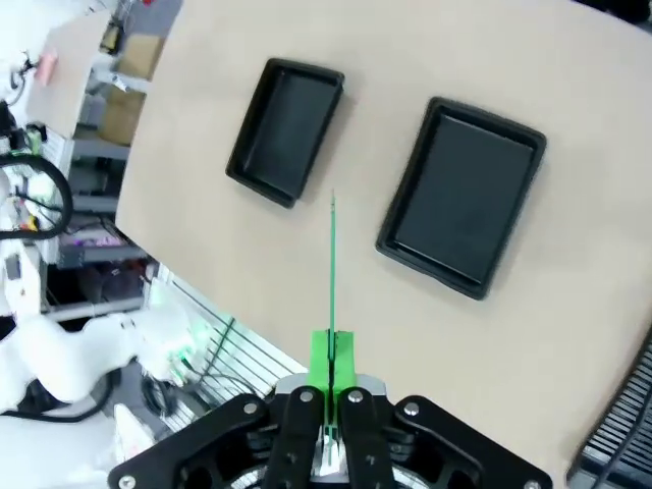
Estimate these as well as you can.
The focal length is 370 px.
- the spot at pixel (619, 204) distance from viewpoint (millimetres): 305
- distance from camera to the spot at pixel (205, 430) (millimetres): 89
- depth reading for the spot at pixel (261, 216) (millimetres): 533
- depth to the spot at pixel (558, 47) (millimetres): 319
